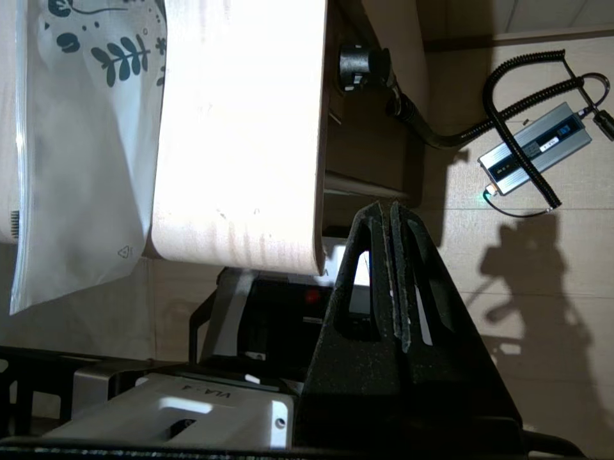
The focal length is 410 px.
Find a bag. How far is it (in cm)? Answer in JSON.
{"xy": [91, 43], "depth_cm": 24.1}
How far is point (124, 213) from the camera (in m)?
0.286
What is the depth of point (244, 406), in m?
0.432
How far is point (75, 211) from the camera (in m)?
0.251
